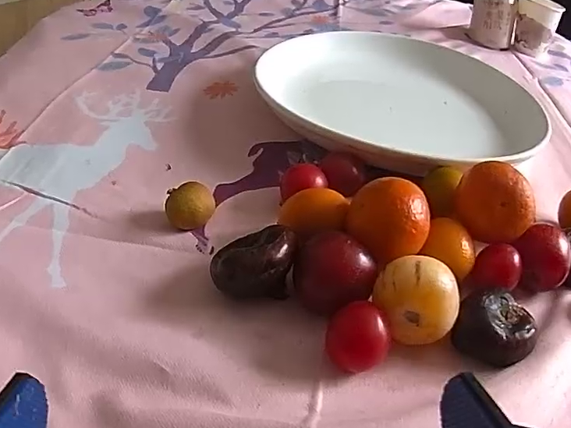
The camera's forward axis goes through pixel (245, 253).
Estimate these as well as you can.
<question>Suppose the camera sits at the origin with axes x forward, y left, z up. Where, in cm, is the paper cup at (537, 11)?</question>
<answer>(51.6, -40.9, 32.5)</answer>
